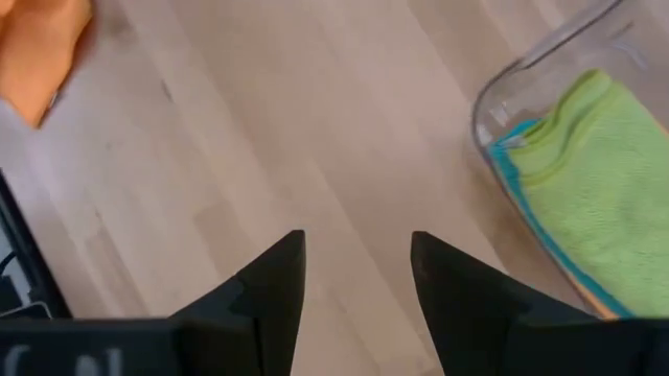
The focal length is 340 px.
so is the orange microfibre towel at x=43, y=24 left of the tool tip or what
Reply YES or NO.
YES
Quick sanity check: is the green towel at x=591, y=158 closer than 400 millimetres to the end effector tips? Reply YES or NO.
YES
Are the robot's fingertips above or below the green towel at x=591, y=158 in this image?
below
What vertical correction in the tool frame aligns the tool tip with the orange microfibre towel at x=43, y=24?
94 millimetres up
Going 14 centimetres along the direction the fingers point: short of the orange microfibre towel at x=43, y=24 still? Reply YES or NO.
YES
